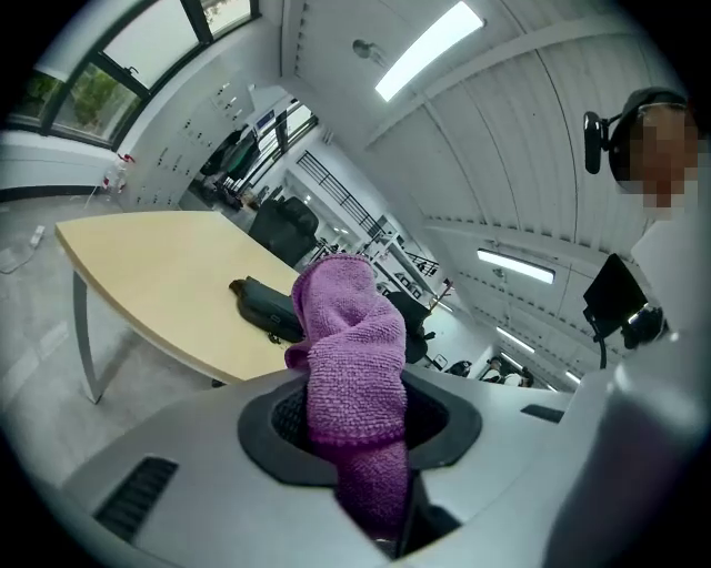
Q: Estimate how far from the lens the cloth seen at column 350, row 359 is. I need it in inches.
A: 3.0
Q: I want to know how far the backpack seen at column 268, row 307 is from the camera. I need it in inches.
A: 16.5
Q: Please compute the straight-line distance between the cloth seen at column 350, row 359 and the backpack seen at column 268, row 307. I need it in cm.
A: 41.4
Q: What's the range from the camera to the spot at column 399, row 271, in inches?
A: 125.1
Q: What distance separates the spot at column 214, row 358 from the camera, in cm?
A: 25.1
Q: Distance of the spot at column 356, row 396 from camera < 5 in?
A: Yes.
